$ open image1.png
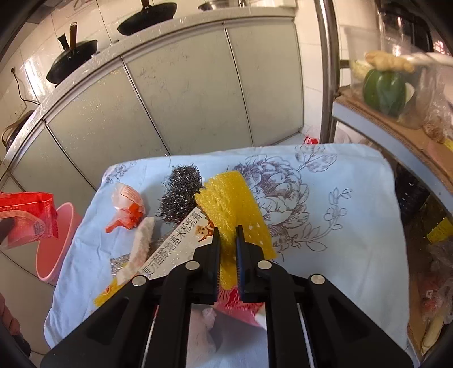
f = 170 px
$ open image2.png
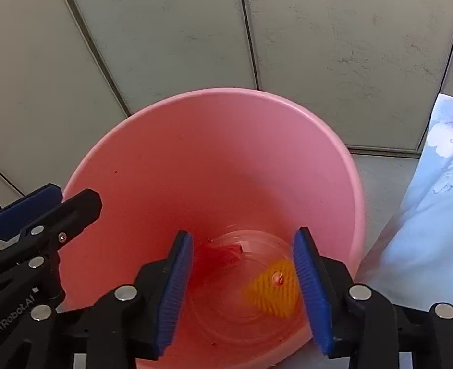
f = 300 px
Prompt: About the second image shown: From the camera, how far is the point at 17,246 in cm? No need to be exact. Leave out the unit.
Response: 10

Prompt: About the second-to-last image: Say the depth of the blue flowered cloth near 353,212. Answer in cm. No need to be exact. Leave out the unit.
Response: 16

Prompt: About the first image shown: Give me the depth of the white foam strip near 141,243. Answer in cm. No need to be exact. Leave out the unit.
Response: 16

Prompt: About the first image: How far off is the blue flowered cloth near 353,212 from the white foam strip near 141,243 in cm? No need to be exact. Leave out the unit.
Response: 24

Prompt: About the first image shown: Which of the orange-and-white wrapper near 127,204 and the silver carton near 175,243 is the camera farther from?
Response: orange-and-white wrapper

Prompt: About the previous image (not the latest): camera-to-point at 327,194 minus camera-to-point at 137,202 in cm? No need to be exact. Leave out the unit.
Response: -3

